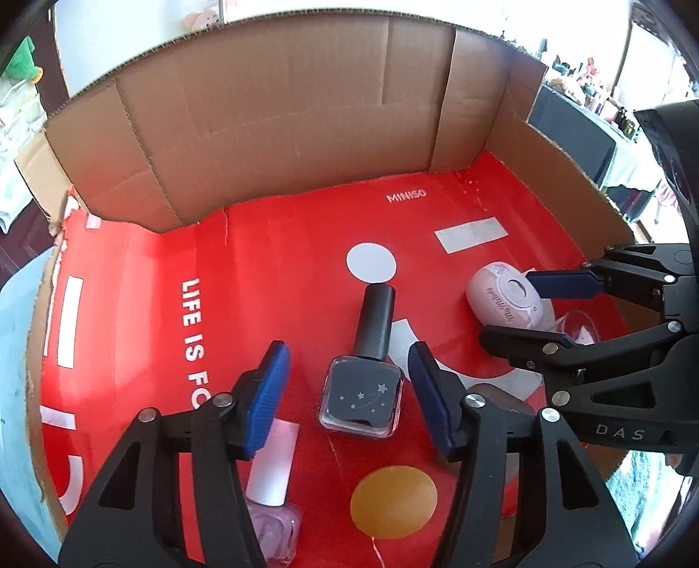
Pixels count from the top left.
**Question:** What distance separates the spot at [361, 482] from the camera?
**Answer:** 3.4 inches

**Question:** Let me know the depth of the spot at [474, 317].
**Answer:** 5.9 inches

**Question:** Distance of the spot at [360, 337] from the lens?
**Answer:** 4.8 inches

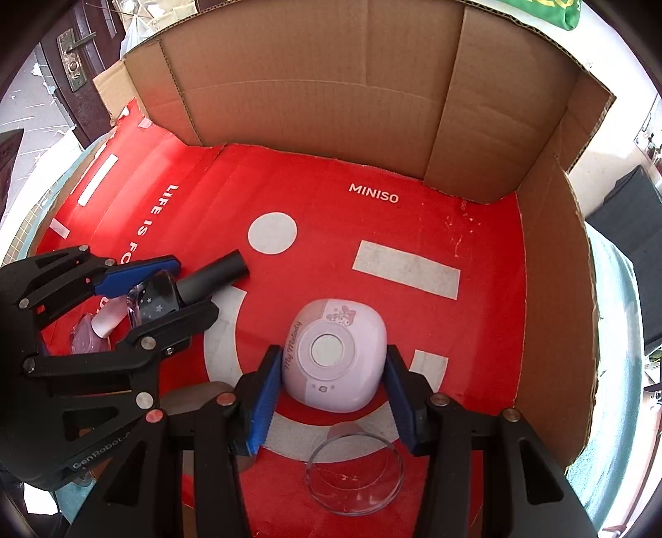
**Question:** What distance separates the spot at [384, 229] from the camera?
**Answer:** 6.1 inches

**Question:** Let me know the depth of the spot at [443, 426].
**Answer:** 2.4 inches

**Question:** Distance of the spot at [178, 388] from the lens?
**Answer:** 4.2 inches

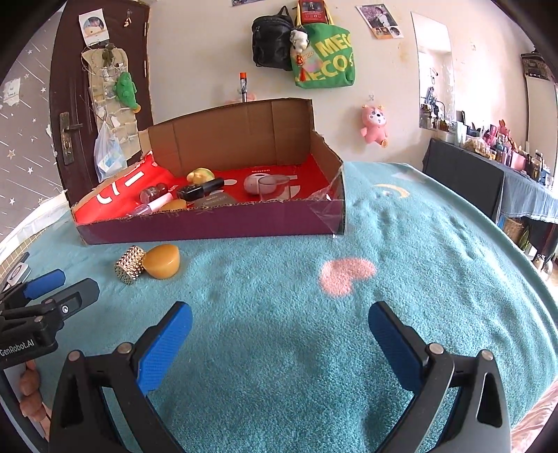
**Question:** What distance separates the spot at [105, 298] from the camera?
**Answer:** 5.7 inches

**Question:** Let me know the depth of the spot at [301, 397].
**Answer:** 3.4 inches

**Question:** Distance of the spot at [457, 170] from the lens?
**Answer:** 30.5 inches

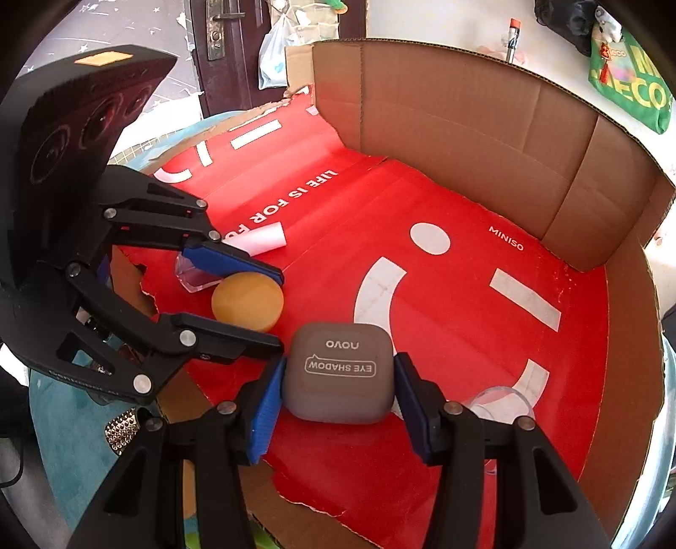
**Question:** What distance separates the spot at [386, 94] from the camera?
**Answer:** 7.4 inches

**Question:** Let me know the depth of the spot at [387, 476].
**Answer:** 3.7 inches

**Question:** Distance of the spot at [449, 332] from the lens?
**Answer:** 5.4 inches

